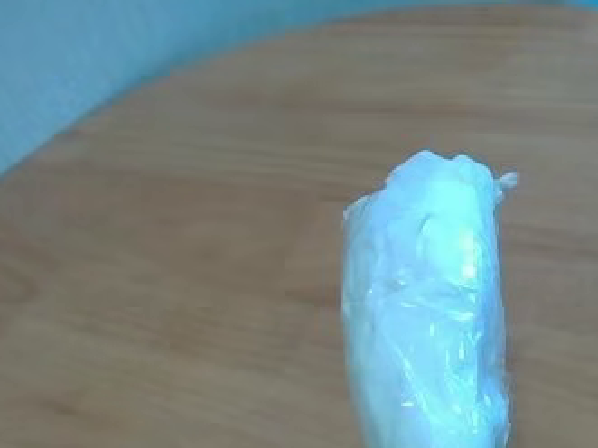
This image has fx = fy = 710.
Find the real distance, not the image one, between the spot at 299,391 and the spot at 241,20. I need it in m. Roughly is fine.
0.41 meters

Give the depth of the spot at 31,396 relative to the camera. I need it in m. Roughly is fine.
0.36 meters

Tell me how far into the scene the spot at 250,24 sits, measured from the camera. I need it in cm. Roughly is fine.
65 centimeters

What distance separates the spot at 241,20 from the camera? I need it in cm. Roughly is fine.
64 centimeters

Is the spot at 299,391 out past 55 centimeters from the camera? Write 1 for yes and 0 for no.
0

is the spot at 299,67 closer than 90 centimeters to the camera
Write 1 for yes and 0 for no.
1

